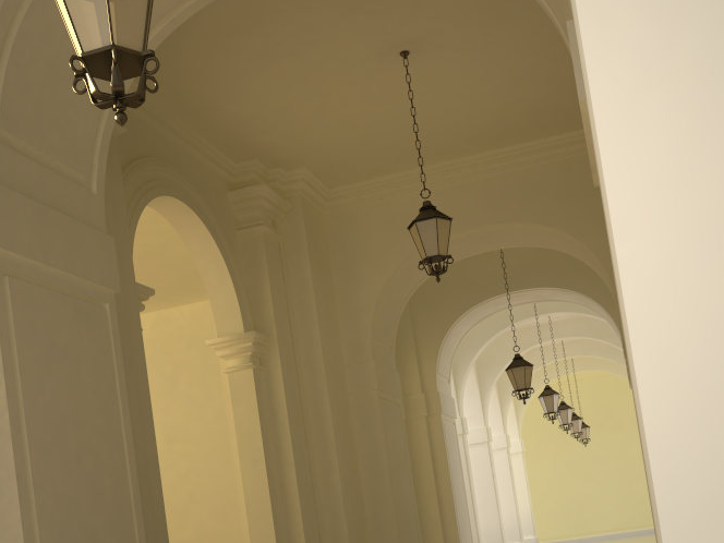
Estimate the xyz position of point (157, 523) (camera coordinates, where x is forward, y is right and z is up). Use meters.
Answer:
(8.56, -1.88, -2.28)

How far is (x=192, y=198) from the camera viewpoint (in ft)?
38.8

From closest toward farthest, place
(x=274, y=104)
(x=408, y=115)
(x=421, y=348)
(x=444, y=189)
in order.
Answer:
1. (x=274, y=104)
2. (x=408, y=115)
3. (x=444, y=189)
4. (x=421, y=348)

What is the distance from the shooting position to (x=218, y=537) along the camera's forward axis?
18920mm

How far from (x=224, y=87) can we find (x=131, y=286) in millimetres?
2985

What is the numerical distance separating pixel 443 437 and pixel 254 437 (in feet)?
22.0

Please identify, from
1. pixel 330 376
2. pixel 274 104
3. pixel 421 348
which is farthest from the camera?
pixel 421 348

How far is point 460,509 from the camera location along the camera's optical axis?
59.6ft

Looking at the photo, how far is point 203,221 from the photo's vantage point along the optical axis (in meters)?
11.9

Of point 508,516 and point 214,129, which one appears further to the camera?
point 508,516

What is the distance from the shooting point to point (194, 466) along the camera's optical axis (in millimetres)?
19398

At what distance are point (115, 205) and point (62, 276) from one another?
2683 mm

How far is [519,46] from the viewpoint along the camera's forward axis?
1119cm

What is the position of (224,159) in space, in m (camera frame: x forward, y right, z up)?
(12.94, -1.76, 1.39)

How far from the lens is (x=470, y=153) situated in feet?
46.0

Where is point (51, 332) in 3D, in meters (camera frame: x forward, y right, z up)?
(6.43, -2.04, -0.41)

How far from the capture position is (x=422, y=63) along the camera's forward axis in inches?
444

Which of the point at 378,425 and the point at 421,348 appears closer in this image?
the point at 378,425

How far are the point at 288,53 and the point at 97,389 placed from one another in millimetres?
5095

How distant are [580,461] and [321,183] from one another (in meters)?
27.5

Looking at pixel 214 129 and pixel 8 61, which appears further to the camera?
pixel 214 129

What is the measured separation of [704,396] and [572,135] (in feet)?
45.1

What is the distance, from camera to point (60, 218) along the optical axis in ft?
22.4
